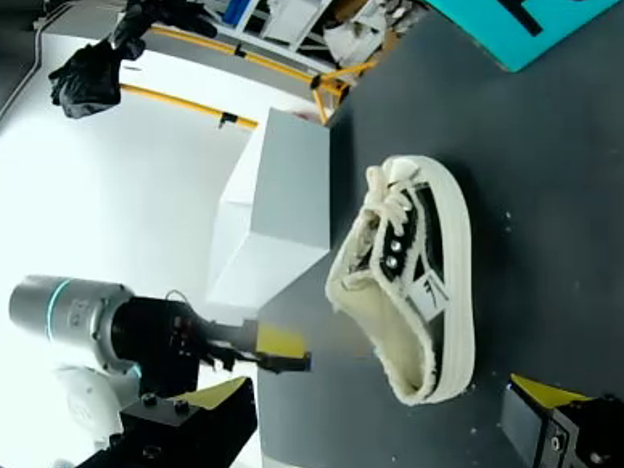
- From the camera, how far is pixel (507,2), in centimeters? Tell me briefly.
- 21.8 centimeters.
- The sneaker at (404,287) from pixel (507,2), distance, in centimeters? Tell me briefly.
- Roughly 28.2 centimeters in a straight line.
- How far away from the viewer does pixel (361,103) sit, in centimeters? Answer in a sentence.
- It's roughly 60.6 centimeters from the lens.
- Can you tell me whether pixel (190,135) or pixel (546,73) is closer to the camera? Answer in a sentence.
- The nearer one is pixel (546,73).
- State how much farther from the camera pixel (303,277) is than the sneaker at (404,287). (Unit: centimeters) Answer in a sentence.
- Pixel (303,277) is farther by 36.9 centimeters.
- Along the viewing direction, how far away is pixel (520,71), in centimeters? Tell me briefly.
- Estimated at 28.2 centimeters.
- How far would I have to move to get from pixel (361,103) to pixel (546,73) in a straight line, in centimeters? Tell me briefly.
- Roughly 38.8 centimeters in a straight line.
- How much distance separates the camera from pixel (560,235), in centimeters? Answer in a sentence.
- That's 21.5 centimeters.
